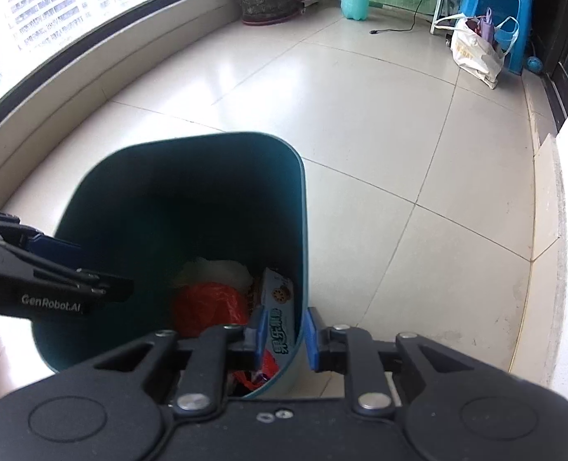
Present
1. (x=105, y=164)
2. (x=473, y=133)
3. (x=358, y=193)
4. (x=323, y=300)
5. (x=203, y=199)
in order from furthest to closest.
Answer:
(x=473, y=133) → (x=358, y=193) → (x=323, y=300) → (x=203, y=199) → (x=105, y=164)

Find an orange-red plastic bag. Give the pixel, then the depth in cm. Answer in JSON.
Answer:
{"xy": [209, 306], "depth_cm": 33.3}

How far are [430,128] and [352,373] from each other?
2.592 feet

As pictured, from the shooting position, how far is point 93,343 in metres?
0.22

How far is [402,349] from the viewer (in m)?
0.08

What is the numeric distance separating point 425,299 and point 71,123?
1.14 metres

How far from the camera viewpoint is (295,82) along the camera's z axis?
0.84 metres

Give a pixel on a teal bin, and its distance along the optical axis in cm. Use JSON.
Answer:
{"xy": [177, 207], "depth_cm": 32.0}

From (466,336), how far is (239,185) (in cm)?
42.1

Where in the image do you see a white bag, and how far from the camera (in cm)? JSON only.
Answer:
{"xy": [474, 51], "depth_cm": 81.0}

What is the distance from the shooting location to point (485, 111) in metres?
0.76

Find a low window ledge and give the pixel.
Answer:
(65, 97)

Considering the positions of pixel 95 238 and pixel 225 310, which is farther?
pixel 225 310

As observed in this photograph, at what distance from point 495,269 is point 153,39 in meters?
1.32

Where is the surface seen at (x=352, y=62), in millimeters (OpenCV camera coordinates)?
(228, -572, 920)

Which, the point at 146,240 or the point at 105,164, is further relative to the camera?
the point at 146,240

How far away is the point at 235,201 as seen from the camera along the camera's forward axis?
1.021ft

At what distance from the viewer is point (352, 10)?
1.20m

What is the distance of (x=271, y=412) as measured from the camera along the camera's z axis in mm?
54

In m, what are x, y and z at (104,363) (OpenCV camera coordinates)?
(-0.048, 0.035, 0.067)

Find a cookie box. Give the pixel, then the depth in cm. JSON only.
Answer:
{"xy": [279, 311], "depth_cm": 38.8}

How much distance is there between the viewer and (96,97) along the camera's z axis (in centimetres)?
87.9

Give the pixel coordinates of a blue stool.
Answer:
(498, 10)
